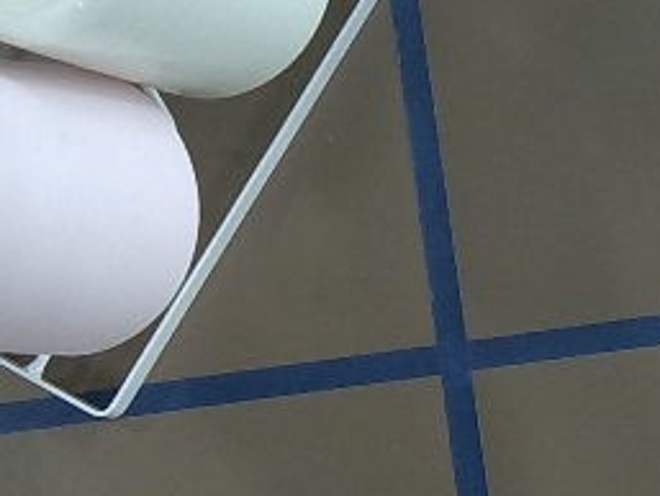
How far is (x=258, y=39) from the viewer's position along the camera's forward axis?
30.1 cm

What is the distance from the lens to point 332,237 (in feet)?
1.313

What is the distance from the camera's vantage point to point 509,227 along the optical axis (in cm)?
39.5

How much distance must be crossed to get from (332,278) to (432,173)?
1.92 inches

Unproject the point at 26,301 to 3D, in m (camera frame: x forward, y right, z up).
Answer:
(0.261, -0.064, -0.012)

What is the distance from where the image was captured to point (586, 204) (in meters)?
0.394

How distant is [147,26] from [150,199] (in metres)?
0.041

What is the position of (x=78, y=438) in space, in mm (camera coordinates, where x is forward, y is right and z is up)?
(396, -81, -62)

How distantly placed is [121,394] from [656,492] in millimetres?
175

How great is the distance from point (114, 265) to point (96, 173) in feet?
0.073

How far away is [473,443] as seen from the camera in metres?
0.383

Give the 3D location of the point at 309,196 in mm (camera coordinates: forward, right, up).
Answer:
(404, -7, 17)

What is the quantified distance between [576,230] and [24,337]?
0.193 metres

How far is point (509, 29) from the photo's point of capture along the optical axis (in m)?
0.408

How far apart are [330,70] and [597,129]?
92 millimetres

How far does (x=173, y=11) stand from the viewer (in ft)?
0.896

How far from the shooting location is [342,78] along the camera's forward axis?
41.0cm

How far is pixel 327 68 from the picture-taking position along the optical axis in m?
0.409
